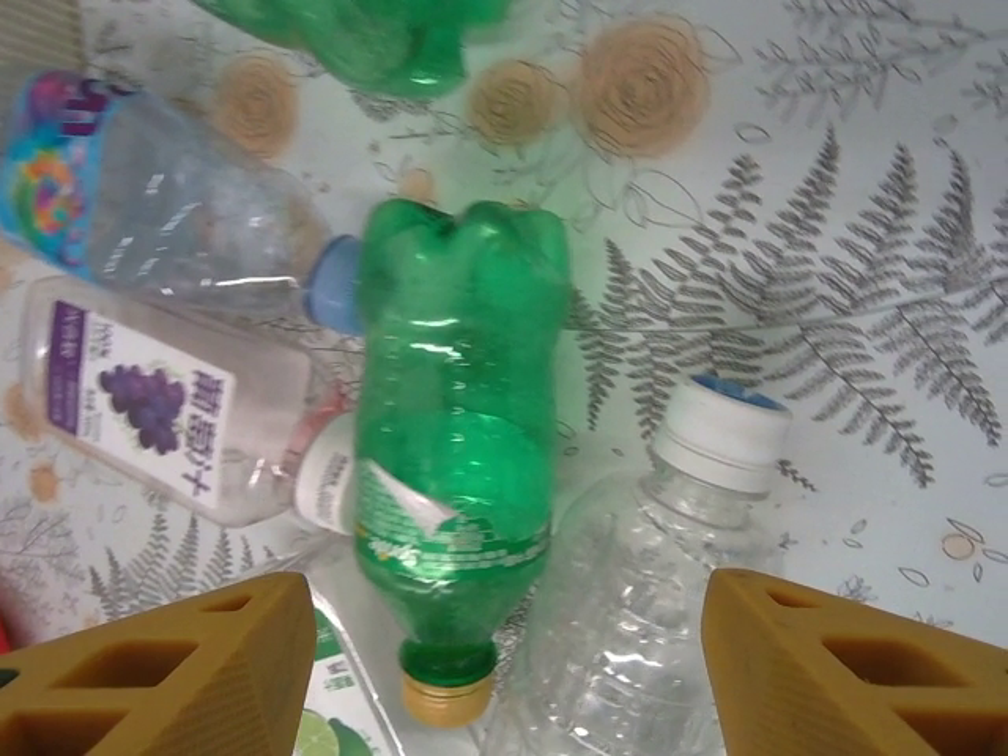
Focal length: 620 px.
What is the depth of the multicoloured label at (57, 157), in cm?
21.6
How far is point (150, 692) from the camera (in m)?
0.06
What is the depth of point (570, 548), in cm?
21.5
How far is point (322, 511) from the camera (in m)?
0.20
